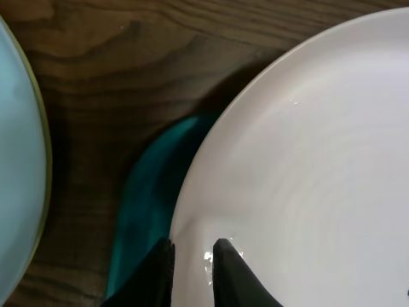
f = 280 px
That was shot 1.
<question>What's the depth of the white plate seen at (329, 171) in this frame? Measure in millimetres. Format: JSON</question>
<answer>{"answer_mm": 122}</answer>
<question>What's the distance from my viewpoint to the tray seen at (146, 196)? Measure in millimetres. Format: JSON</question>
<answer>{"answer_mm": 125}</answer>
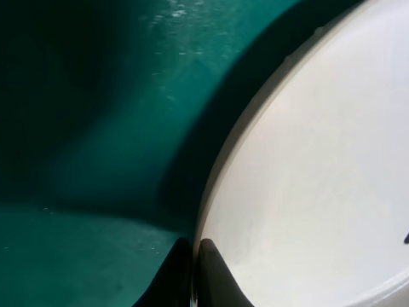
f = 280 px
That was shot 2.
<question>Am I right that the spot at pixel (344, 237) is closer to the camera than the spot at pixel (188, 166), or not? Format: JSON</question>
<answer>{"answer": false}</answer>
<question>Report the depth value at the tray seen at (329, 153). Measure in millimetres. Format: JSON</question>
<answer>{"answer_mm": 102}</answer>
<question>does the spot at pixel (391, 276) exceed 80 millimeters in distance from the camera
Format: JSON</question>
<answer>{"answer": true}</answer>
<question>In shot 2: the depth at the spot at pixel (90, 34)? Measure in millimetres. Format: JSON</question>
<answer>{"answer_mm": 69}</answer>
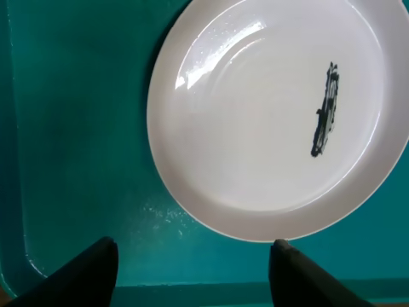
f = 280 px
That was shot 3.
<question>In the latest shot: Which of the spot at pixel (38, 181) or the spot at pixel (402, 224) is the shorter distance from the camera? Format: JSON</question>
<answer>{"answer": "spot at pixel (38, 181)"}</answer>
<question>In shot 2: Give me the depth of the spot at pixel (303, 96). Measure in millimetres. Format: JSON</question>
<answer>{"answer_mm": 87}</answer>
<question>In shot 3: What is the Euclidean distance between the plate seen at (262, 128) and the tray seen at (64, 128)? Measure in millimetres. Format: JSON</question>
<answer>{"answer_mm": 132}</answer>
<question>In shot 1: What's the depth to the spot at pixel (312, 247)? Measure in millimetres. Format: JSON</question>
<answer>{"answer_mm": 124}</answer>
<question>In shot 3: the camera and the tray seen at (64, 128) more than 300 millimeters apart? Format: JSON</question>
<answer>{"answer": false}</answer>
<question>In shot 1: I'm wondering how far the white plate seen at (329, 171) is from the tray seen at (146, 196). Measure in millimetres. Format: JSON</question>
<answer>{"answer_mm": 82}</answer>
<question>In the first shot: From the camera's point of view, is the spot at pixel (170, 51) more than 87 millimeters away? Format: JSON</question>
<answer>{"answer": true}</answer>
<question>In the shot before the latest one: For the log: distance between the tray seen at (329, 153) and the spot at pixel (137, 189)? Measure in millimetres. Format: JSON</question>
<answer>{"answer_mm": 70}</answer>
